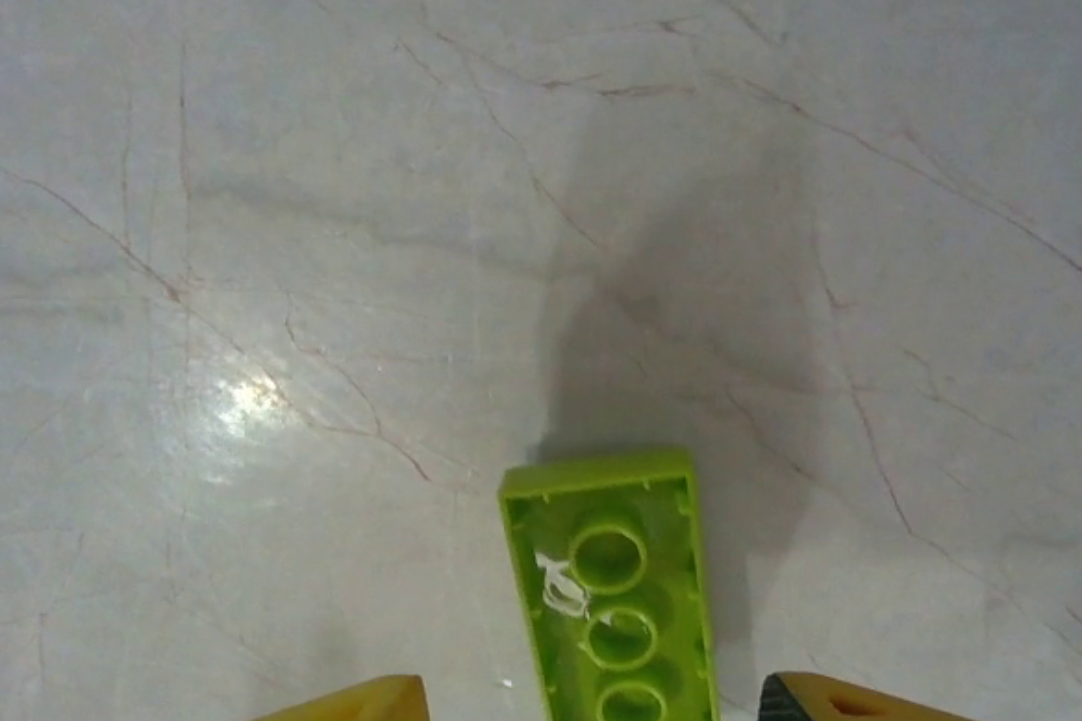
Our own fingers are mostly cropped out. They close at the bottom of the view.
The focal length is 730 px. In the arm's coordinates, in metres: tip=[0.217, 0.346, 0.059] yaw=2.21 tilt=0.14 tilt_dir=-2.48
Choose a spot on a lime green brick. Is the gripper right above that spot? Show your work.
Lime green brick: pixel (603, 531)
Where the gripper would land: (595, 588)
Error right in the image ~ 0.001 m
Error up in the image ~ 0.012 m
Image right, in the arm's axes = (cos(yaw), sin(yaw)) = (cos(2.21), sin(2.21)) = (-0.597, 0.803)
Image up, in the arm's axes = (-sin(yaw), cos(yaw)) = (-0.803, -0.597)
Move = error right * image right + error up * image up = 0.001 * (-0.597, 0.803) + 0.012 * (-0.803, -0.597) = (-0.010, -0.006) m
Goal = tip + move = (0.217, 0.346) + (-0.010, -0.006) = (0.207, 0.340) m
Distance to move = sqrt((-0.010)**2 + (-0.006)**2) = 0.012 m
Lined up (within 0.02 m)? 0.012 < 0.02, so yes
